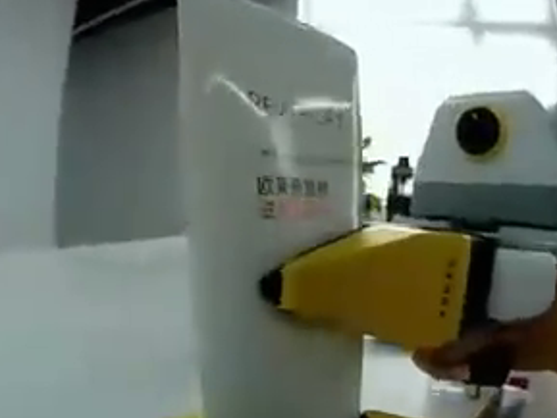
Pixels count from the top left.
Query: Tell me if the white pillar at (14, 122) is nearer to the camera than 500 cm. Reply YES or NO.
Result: YES
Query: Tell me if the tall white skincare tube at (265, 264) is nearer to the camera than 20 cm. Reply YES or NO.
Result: YES
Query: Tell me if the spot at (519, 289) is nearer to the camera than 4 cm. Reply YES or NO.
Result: NO
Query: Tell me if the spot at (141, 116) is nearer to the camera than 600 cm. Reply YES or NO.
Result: YES
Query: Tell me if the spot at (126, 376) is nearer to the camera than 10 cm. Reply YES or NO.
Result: NO
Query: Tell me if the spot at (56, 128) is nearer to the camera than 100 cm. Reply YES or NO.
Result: NO
